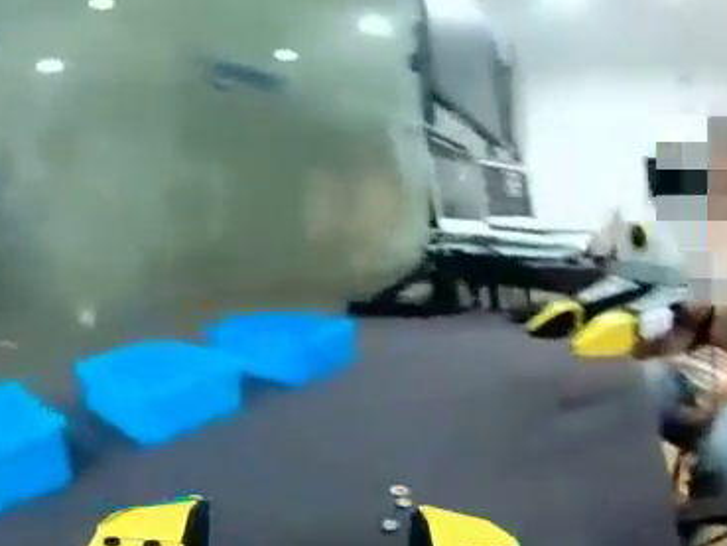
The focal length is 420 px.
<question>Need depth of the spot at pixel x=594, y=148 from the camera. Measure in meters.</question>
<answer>2.404</answer>
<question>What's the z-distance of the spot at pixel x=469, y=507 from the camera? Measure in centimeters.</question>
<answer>21.5</answer>
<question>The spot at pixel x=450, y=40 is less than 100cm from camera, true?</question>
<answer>yes</answer>
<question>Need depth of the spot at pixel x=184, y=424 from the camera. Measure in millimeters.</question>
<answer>316</answer>
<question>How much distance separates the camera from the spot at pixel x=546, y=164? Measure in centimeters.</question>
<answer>249.3</answer>
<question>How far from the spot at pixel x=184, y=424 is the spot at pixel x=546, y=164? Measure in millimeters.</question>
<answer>2702</answer>
